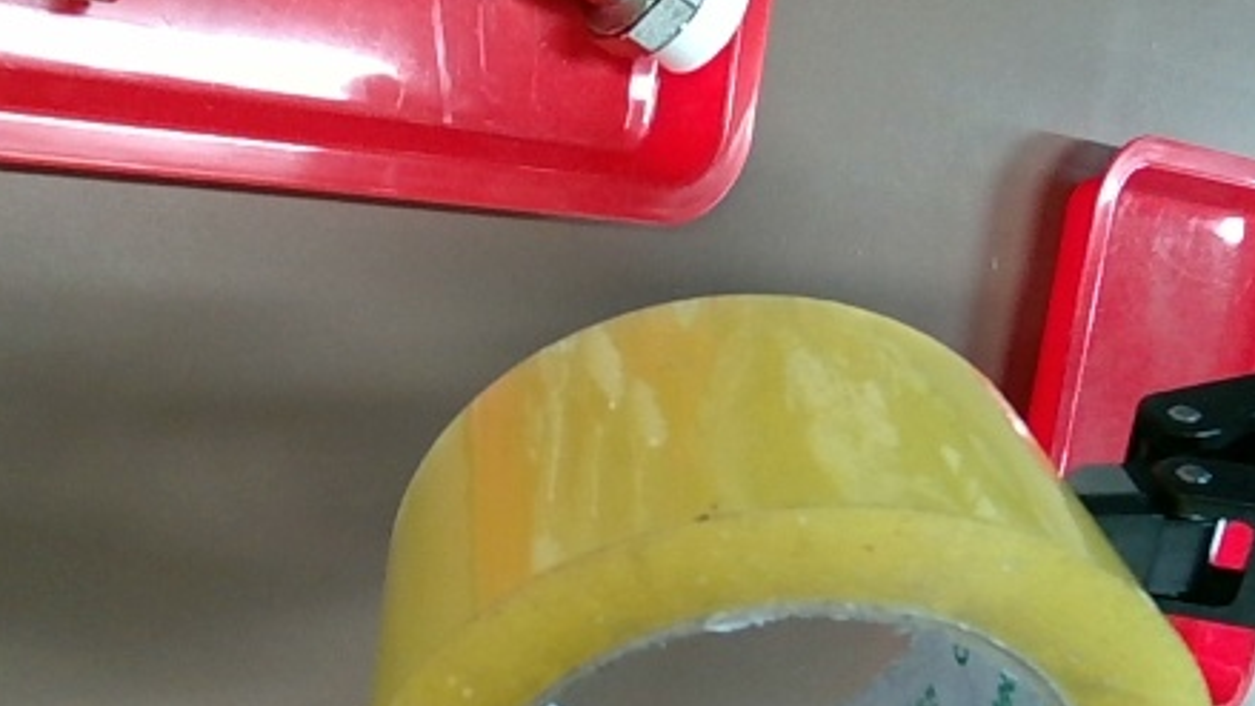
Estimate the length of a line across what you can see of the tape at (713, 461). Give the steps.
True size ≈ 9.5 cm
Edge pixels: (382, 644), (1182, 648)
Apparent size = √((1182 - 382)² + (648 - 644)²) = 800 px
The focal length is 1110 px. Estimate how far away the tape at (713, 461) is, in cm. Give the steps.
Distance from the camera = focal length · true size / apparent size = 1110 · 9.5 / 800 = 13.2 cm
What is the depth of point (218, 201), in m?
0.334
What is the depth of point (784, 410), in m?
0.131
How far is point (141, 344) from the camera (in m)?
0.331
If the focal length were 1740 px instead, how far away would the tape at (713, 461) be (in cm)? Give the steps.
Distance from the camera = focal length · true size / apparent size = 1740 · 9.5 / 800 = 20.7 cm
